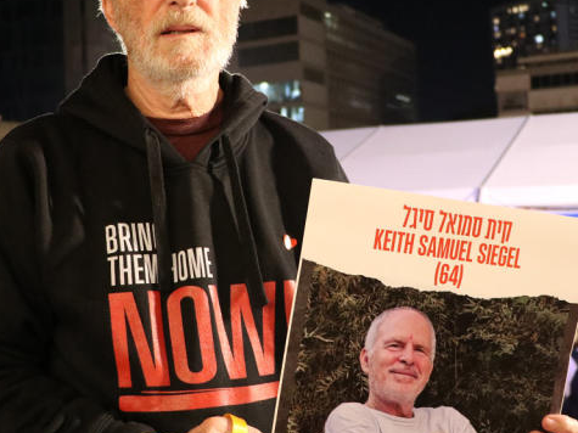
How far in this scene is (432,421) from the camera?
1217mm

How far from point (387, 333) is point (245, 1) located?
709 millimetres

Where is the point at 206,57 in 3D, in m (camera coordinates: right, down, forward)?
(-0.14, -0.26, 1.44)

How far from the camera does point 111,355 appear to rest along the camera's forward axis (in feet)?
4.33

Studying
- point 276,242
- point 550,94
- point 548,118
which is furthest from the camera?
point 550,94

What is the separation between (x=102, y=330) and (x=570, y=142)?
39.7 ft

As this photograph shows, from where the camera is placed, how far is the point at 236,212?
143 cm

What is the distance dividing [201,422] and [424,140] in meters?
13.2

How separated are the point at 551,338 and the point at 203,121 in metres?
0.69

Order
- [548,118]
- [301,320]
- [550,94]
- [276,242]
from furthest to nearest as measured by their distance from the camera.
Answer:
[550,94], [548,118], [276,242], [301,320]

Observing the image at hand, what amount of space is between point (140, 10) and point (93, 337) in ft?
1.75

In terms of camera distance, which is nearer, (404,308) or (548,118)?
(404,308)

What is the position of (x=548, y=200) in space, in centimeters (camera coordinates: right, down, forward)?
(334, -21, 1135)

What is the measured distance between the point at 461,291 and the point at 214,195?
0.44 meters

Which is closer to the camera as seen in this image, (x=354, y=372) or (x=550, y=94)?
(x=354, y=372)

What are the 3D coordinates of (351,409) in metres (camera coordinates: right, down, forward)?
(0.08, 0.26, 1.20)

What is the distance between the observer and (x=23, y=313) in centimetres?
134

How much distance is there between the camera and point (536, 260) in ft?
4.06

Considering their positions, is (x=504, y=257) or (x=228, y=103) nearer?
(x=504, y=257)

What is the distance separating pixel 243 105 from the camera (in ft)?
4.97

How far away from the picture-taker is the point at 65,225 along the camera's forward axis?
4.48ft

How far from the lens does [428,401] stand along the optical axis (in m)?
1.23

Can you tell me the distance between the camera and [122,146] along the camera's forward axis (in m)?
1.45
